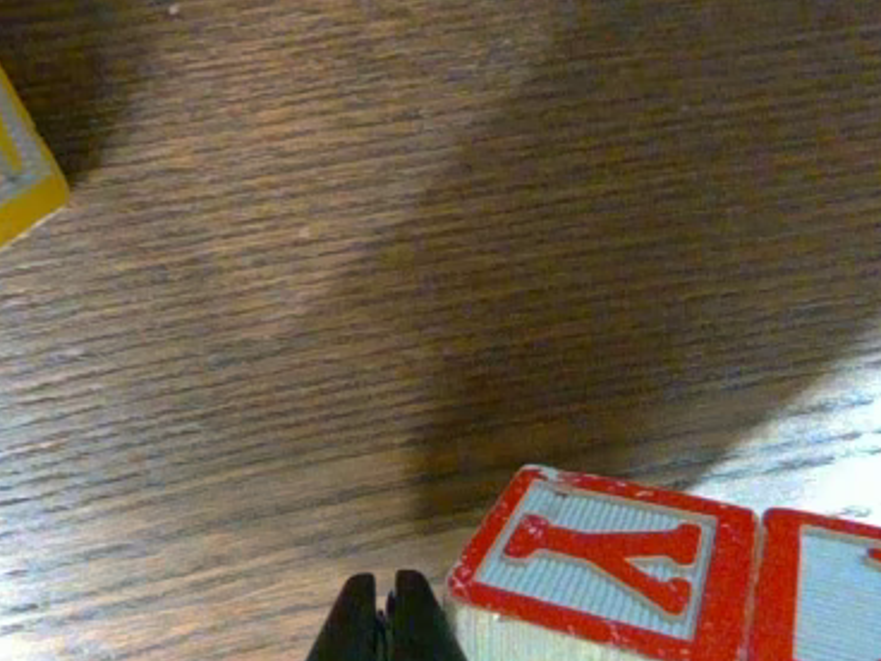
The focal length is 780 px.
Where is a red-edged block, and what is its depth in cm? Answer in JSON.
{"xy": [611, 561], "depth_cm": 8.5}
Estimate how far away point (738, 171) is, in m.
0.098
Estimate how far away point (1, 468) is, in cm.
9.9
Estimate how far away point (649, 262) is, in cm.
10.0
